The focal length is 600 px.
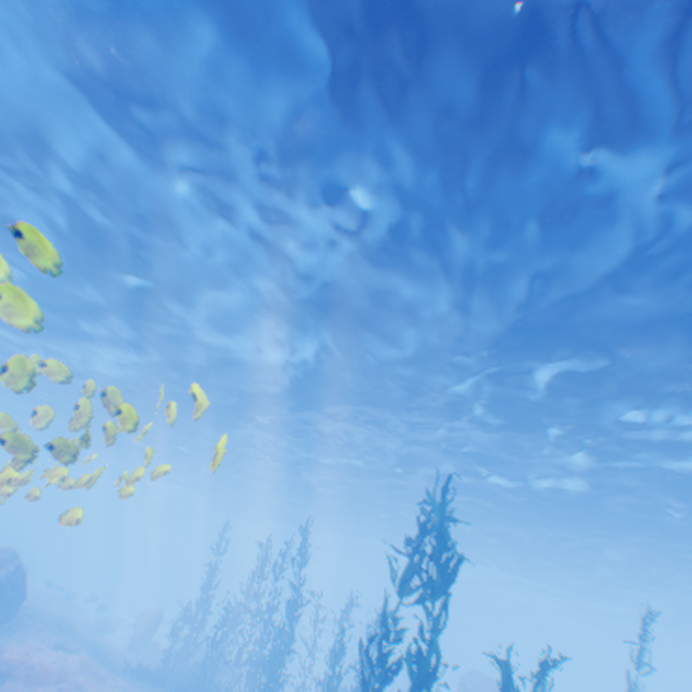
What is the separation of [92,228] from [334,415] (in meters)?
12.5

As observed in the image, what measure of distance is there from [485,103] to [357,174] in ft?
9.96

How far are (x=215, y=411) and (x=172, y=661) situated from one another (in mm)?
12260

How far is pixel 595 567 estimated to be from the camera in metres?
37.2

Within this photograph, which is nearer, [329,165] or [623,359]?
[329,165]

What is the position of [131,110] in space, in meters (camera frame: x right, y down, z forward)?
(-4.57, -4.87, 12.84)

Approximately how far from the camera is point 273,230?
50.0 ft

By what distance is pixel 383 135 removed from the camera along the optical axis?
1185 centimetres

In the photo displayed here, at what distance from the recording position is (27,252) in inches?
194

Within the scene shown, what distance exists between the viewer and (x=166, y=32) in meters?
11.0

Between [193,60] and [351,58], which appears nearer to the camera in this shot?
[351,58]

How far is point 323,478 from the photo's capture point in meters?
35.5

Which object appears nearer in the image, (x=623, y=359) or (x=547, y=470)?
(x=623, y=359)

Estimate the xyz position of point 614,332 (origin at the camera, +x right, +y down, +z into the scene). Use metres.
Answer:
(6.54, -0.21, 15.50)

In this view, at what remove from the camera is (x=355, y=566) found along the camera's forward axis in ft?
221

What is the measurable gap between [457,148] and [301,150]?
10.3 ft

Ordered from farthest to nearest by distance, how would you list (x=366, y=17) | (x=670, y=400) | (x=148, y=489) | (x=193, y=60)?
(x=148, y=489) → (x=670, y=400) → (x=193, y=60) → (x=366, y=17)

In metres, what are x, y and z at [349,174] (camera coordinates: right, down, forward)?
(0.01, -3.48, 12.94)

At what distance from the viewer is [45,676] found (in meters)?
17.7

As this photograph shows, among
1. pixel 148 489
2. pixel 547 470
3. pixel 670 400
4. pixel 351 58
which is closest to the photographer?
pixel 351 58

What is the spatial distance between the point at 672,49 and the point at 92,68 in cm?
1005

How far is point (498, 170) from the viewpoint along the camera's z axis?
39.2 feet

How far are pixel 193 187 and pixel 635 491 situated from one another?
2044 cm
